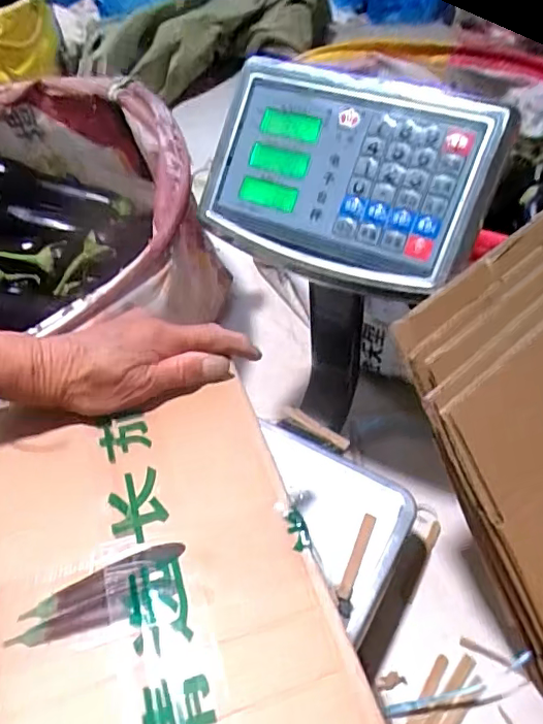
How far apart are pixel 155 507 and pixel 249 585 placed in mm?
72

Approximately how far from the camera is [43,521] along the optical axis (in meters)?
0.346

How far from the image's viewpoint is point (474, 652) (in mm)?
556

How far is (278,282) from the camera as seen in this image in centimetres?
86.1

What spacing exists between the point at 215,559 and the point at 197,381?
0.413 ft

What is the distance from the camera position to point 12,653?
11.74 inches

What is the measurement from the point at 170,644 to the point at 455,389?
0.788 feet

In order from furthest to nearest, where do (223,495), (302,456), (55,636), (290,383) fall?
(290,383), (302,456), (223,495), (55,636)

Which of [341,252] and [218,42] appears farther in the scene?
[218,42]

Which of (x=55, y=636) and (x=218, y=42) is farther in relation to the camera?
(x=218, y=42)

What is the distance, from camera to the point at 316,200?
0.485 m

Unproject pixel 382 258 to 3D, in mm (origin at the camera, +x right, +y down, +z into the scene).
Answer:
(87, -82, 454)

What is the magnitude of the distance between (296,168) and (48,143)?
53.0cm

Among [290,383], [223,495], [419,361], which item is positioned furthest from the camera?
[290,383]

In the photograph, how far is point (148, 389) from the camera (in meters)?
0.382

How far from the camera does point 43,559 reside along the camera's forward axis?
0.331 meters

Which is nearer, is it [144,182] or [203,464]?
[203,464]

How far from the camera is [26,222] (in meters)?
0.899

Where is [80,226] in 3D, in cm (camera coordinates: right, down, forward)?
(-29.0, -20.6, 87.4)

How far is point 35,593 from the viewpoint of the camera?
317mm

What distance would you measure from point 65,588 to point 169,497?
0.241 feet

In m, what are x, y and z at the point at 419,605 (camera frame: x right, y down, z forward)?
(0.152, 0.250, 0.591)

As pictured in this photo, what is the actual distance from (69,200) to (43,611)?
2.325 ft
